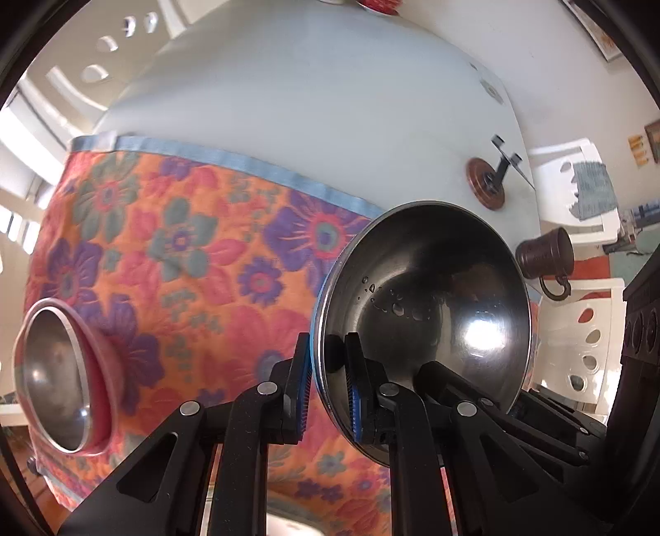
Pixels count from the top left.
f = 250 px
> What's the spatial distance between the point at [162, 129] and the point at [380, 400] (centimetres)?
Looks like 32.8 cm.
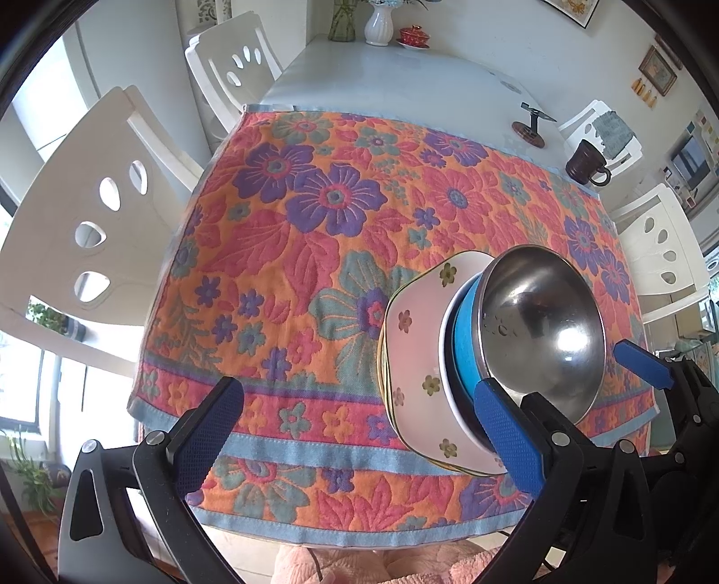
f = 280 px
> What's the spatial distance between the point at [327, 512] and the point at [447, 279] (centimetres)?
Looks like 23.6 cm.
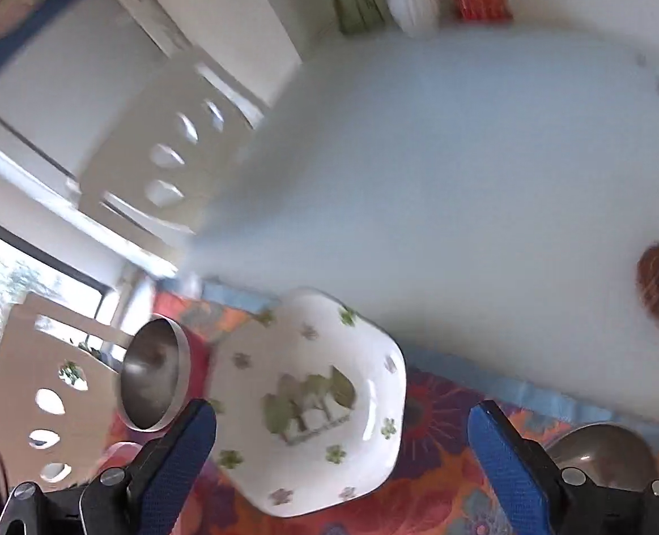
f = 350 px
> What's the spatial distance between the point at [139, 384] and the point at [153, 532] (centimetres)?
Looks like 30.2 cm.
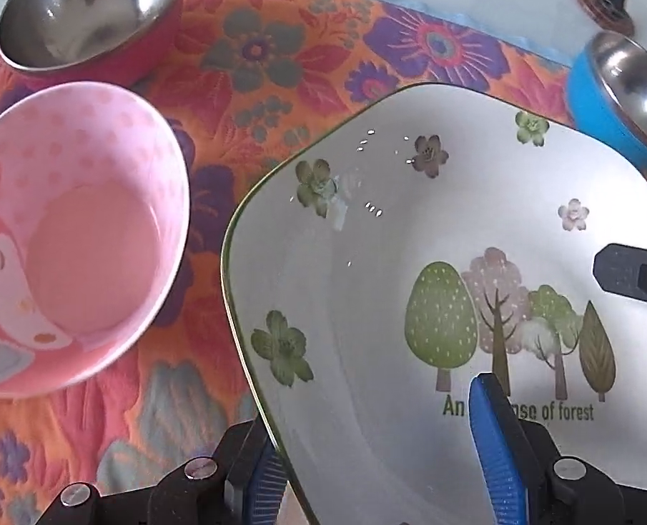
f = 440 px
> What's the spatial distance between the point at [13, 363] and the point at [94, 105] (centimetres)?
Looks like 12.2 cm.
